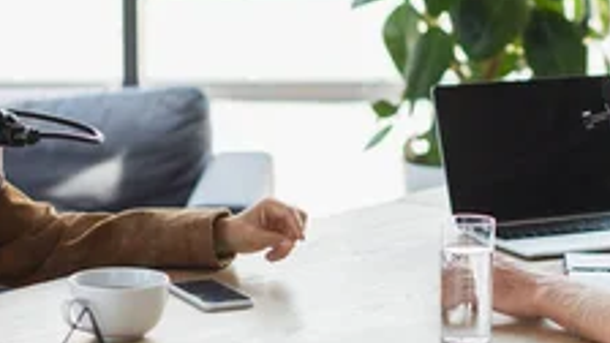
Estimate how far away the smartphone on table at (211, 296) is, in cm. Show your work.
Endpoints: (172, 294), (247, 295)
True size ≈ 9.0 cm
Size in the image = √((247 − 172)² + (295 − 294)²) = 75 px
Focal length ≈ 2080 px
Distance = focal length × true size / size in the image = 2080 × 9.0 / 75 = 249.6 cm
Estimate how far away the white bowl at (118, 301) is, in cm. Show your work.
Endpoints: (69, 299), (168, 299)
True size ≈ 10.8 cm
Size in the image = 168 − 69 = 99 px
Distance = focal length × true size / size in the image = 2080 × 10.8 / 99 = 226.9 cm
